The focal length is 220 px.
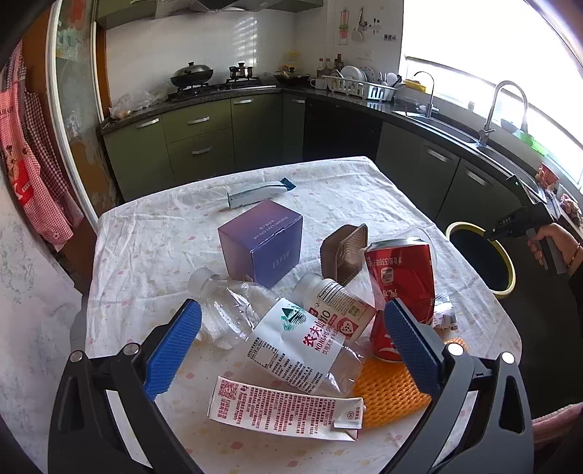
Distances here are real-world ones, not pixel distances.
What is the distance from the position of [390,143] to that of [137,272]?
1.023 metres

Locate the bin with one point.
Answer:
(505,262)

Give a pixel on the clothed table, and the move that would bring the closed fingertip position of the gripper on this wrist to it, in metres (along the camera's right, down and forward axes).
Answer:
[145, 255], offset (-0.218, -0.012, 0.160)

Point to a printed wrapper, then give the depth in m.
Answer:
[284,408], 0.128 m

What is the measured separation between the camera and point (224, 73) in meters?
1.431

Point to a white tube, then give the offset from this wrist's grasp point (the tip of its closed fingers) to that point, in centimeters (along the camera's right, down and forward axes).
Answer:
[255, 191], offset (-5.8, -11.8, 24.4)

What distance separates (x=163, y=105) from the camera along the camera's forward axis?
105.0 centimetres

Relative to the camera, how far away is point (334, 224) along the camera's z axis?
1.161ft

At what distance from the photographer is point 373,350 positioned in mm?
181

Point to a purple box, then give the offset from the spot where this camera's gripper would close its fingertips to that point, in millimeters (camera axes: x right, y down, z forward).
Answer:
(262, 240), offset (-25, -35, 79)

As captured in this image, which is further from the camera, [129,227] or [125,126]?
[125,126]

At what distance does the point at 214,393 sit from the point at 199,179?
5.017ft

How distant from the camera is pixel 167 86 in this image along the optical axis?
4.089 feet

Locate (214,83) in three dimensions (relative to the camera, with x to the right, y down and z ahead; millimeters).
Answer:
(-615, -1298, 1445)

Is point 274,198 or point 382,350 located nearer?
point 382,350

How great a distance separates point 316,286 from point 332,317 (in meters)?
0.036

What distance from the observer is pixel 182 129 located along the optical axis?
1.171 meters

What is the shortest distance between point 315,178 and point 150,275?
13.81 inches

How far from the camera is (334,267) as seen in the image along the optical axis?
0.238 metres

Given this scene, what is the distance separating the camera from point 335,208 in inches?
15.16

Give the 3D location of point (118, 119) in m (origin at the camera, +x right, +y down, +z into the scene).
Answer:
(-1.092, -0.772, 0.962)

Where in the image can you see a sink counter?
[455, 135]

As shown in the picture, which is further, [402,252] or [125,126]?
[125,126]
